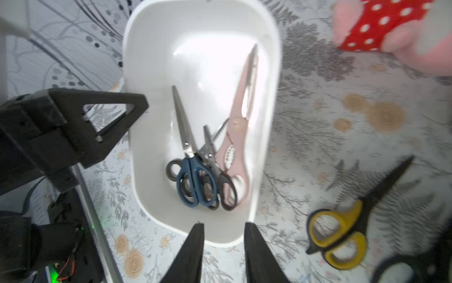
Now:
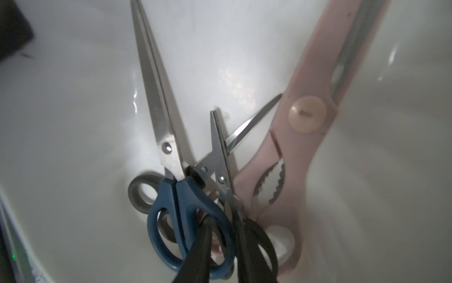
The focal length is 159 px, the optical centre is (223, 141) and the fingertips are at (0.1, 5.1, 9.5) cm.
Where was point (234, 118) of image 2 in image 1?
[213, 128]
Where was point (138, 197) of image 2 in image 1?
[170, 173]
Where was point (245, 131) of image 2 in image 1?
[217, 133]
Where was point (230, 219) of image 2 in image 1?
[215, 175]
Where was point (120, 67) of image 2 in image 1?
[166, 111]
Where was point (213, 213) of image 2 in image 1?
[207, 171]
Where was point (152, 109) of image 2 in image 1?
[180, 127]
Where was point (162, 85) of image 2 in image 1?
[183, 117]
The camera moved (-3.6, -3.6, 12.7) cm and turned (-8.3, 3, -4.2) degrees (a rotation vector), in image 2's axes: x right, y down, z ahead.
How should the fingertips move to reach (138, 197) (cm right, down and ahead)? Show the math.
In image 1: (170, 173)
Lens distortion: small
With the camera's turn undone = (170, 173) rotated by (8.3, -3, 4.2) degrees = (160, 146)
Parallax in y = 146 - 197 = -51 px
Pixels from centre = 146 - 141 = 5 px
Depth = (focal length × move down - pixels from centre × move ahead) / parallax = (159 × (-3.6) - 5 × 12.7) / (-51) = (-572.4 - 63.5) / (-51) = -635.9 / (-51) = 12.5 cm
Right of the camera ≈ -6.7 cm
Down from the camera ≈ 4.1 cm
From the fingertips = (right, down, depth) - fingertips = (-6.7, 4.1, 12.5) - (0.1, 5.1, 9.5) = (-6.8, -1.0, 3.0) cm
Is that point where the fingertips would close? no
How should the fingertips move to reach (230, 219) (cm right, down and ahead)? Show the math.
In image 1: (215, 175)
Lens distortion: small
With the camera's turn undone = (215, 175) rotated by (8.3, -3, 4.2) degrees = (205, 151)
Parallax in y = 151 - 219 = -68 px
Pixels from centre = 151 - 141 = 10 px
Depth = (focal length × move down - pixels from centre × move ahead) / parallax = (159 × (-3.6) - 10 × 12.7) / (-68) = (-572.4 - 127) / (-68) = -699.4 / (-68) = 10.3 cm
Right of the camera ≈ 0.4 cm
Down from the camera ≈ 4.7 cm
From the fingertips = (right, down, depth) - fingertips = (0.4, 4.7, 10.3) - (0.1, 5.1, 9.5) = (0.3, -0.4, 0.8) cm
Is that point where the fingertips would close? maybe
